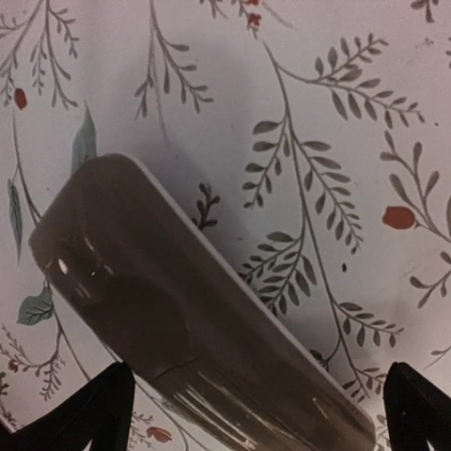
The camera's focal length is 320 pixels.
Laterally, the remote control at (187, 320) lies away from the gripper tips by 2 centimetres to the left.
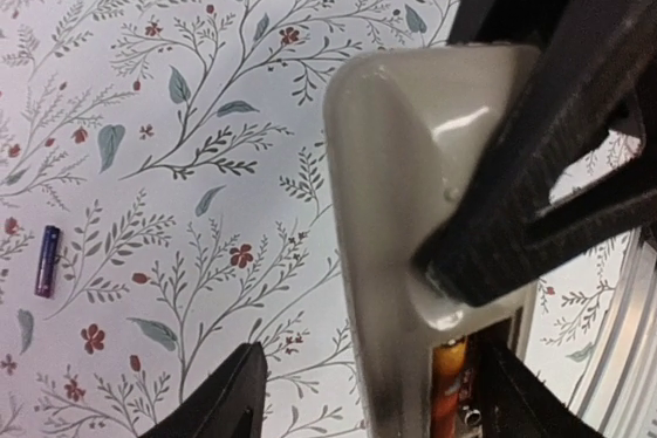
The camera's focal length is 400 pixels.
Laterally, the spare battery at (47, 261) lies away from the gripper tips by 19 centimetres to the left.
